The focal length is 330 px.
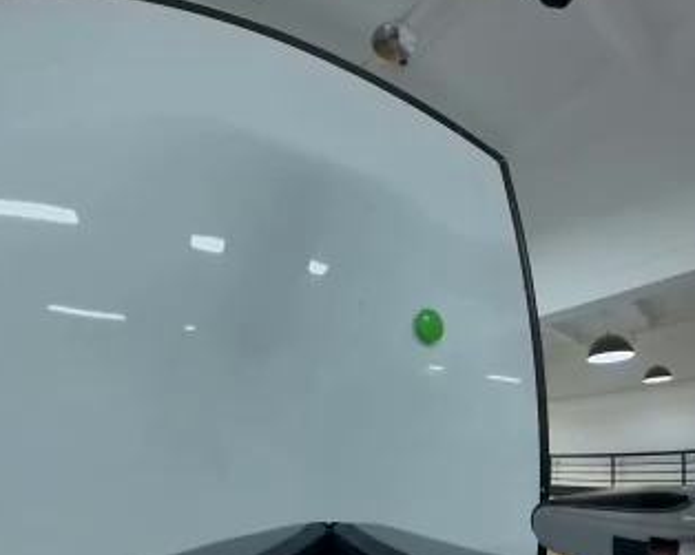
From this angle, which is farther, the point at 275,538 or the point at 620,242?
the point at 620,242

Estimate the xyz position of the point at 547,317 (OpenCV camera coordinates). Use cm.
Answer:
(143.6, 23.4, 219.8)

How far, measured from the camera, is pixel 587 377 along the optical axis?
13.772 feet

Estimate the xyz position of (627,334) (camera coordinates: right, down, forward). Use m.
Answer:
(3.785, 0.585, 3.735)

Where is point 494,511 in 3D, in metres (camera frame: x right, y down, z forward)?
(0.144, 0.215, 0.250)

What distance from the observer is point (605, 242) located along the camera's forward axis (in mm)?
1942

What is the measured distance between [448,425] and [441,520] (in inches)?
3.20

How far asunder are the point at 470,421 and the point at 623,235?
231.6 cm

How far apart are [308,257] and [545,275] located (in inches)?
98.64

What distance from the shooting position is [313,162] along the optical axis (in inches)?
11.57

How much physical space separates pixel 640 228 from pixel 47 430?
2.592m

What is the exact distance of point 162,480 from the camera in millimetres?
144

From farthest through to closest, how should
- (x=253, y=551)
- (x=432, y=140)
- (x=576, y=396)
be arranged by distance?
1. (x=576, y=396)
2. (x=432, y=140)
3. (x=253, y=551)

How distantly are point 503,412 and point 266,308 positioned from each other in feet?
0.839

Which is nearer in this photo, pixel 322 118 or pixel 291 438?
pixel 291 438

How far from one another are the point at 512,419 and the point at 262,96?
0.399 meters

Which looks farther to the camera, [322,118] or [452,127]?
[452,127]

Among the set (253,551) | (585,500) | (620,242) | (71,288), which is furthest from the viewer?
(620,242)

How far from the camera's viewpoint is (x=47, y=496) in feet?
0.364

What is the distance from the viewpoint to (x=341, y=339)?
0.239 metres

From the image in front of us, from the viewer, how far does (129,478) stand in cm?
13.7

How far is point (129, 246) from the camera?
189 millimetres

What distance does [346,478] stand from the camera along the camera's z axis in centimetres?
19.7
